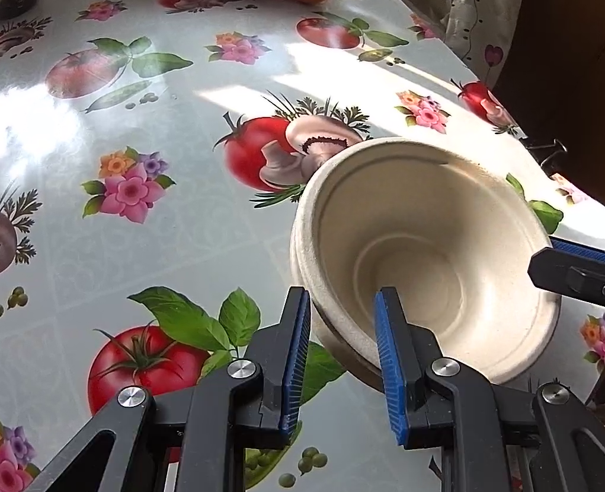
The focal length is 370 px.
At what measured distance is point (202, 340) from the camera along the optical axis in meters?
0.173

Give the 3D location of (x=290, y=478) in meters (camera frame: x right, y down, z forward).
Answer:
(-0.008, 0.111, 0.148)

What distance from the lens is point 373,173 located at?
17.9cm

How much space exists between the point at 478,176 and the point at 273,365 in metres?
0.158

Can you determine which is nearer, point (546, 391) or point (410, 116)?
point (546, 391)

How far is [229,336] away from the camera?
0.177 metres

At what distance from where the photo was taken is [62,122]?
0.214m

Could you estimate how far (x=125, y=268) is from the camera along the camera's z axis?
181mm

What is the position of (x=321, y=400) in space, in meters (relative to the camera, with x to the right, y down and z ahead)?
(0.008, 0.077, 0.170)

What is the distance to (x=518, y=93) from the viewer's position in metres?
0.811

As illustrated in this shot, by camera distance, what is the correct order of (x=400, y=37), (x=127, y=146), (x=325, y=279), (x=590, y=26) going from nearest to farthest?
(x=325, y=279), (x=127, y=146), (x=400, y=37), (x=590, y=26)

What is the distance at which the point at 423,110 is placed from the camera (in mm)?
299

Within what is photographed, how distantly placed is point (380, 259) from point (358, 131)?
120mm

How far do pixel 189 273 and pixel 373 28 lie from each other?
34.7 centimetres

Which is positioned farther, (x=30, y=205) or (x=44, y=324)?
(x=30, y=205)

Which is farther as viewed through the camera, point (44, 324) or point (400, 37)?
point (400, 37)

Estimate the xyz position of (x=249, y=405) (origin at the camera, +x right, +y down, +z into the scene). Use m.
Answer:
(-0.013, 0.037, 0.078)

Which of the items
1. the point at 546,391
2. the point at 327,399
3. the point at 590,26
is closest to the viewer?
the point at 546,391

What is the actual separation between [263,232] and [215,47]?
0.631 ft

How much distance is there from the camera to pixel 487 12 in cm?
47.2

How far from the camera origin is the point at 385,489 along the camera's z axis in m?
0.150

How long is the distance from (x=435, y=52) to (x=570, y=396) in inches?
15.83

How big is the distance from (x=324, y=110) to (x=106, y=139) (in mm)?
165
